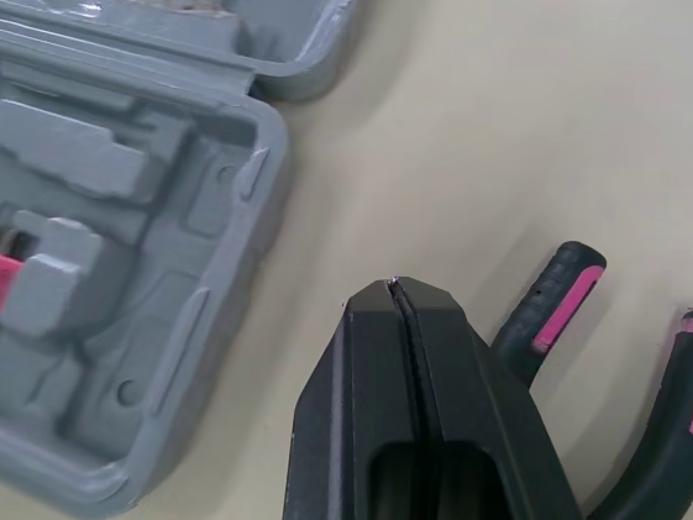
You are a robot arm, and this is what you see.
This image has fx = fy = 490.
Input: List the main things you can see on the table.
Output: There is an open grey plastic case and a pair of black and pink tool handles.
Input: ok so point (341, 87) and point (646, 410), which one is further away from the camera in this shot
Output: point (341, 87)
Input: How far is point (32, 327) from where the picture was taken in cm?
Output: 14 cm
Input: If you measured from the camera, would point (426, 289) or point (366, 239) be closer?
Output: point (426, 289)
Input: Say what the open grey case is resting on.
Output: The open grey case is resting on a plain beige surface.
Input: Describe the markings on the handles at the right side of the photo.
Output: The black handles have pink stripes on them.
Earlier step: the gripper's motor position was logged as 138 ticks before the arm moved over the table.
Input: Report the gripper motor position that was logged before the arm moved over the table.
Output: The logged gripper motor position was 138 ticks.
Input: What's the camera's distance to the pliers at (561, 299) in cm?
Output: 13 cm
